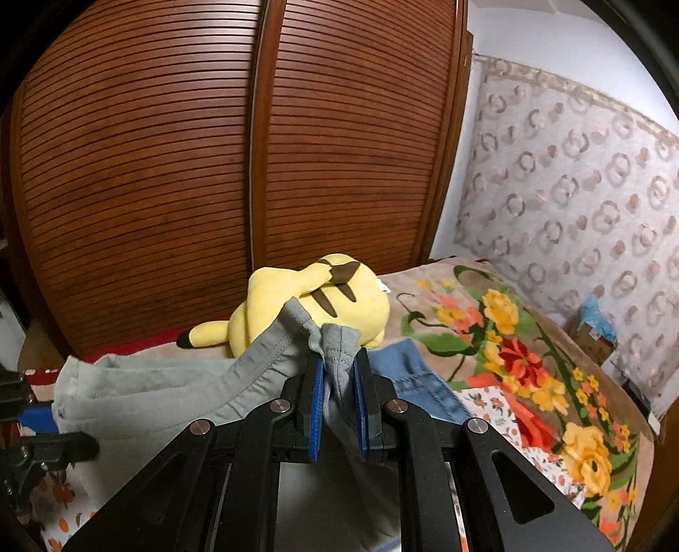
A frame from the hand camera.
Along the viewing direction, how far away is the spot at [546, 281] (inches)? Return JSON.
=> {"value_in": 51.8}
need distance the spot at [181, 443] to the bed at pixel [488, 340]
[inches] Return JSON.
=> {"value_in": 33.8}
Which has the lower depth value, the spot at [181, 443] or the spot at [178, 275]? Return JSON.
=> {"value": "spot at [181, 443]"}
